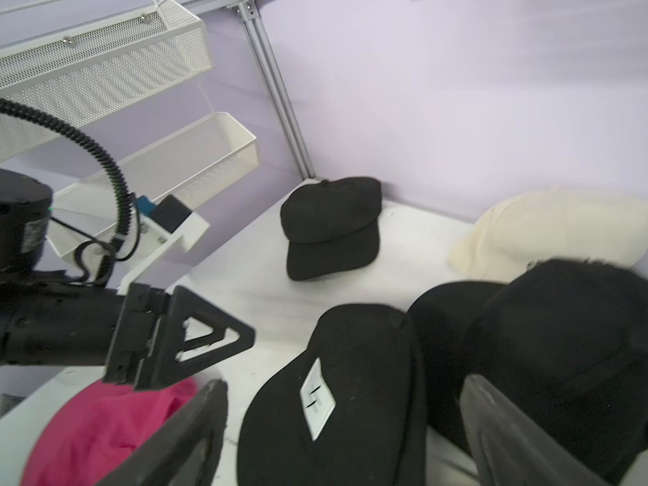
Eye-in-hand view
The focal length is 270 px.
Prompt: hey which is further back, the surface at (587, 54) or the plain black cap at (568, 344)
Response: The surface at (587, 54).

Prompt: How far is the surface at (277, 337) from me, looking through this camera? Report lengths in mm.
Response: Approx. 419 mm.

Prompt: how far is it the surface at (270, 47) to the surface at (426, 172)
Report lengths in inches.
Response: Approx. 17.0 in.

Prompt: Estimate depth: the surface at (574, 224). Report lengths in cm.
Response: Approx. 27.5 cm.

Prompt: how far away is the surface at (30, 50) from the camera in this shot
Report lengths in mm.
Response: Approx. 407 mm.

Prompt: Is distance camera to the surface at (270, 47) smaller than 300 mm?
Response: No.

